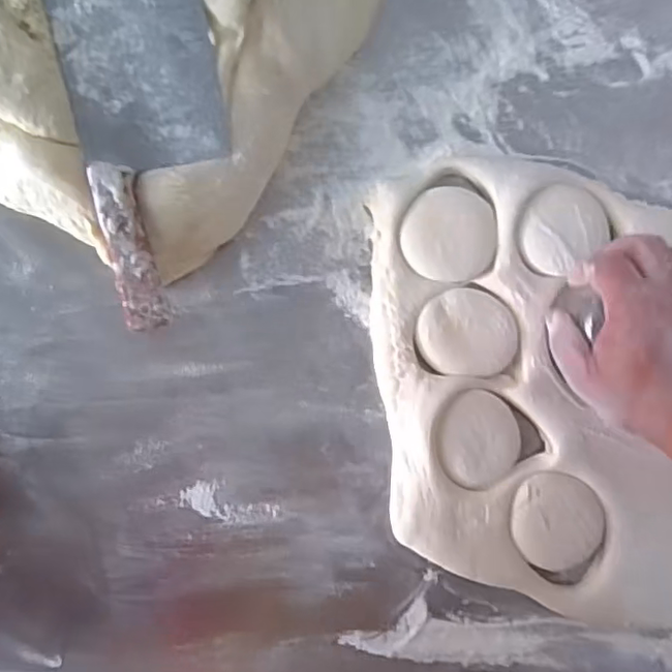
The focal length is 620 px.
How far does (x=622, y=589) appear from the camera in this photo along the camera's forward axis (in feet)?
1.641

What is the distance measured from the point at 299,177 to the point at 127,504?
289mm

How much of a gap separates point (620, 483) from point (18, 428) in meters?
0.471

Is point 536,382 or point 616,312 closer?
point 616,312

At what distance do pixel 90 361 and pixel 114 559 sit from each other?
156 mm

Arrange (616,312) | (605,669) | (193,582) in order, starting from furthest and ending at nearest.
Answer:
(605,669) → (193,582) → (616,312)

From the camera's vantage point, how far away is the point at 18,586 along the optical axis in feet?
1.489

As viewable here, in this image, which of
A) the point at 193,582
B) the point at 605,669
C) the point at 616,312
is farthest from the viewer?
the point at 605,669

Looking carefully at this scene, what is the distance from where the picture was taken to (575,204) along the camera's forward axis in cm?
50.0

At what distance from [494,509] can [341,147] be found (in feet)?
1.014

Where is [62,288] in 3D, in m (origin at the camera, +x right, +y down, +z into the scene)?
(-0.212, -0.036, 0.467)

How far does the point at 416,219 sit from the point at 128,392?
260 mm

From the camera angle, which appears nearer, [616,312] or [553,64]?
[616,312]

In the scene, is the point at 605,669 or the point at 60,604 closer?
the point at 60,604

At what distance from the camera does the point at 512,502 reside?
0.491 m

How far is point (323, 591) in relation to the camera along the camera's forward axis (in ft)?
1.592

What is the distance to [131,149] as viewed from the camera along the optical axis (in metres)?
0.429

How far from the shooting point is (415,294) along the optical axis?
48.5 cm

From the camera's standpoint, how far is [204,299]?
47.7cm

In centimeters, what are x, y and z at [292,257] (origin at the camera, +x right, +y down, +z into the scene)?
(-3.6, -6.2, 48.9)

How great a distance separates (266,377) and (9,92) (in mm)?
266

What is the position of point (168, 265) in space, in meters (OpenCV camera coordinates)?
(-0.126, -0.052, 0.453)

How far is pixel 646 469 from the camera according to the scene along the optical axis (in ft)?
1.637
